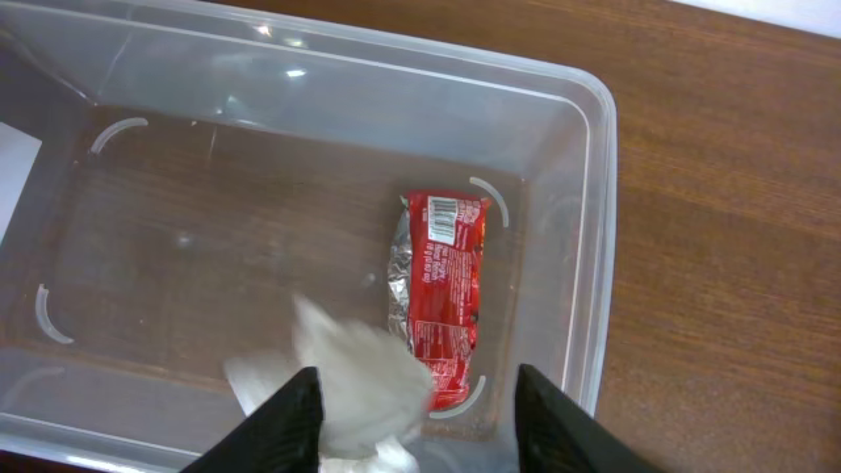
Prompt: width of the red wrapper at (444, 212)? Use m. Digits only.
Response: 0.040

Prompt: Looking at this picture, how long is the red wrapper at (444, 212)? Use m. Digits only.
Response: 0.122

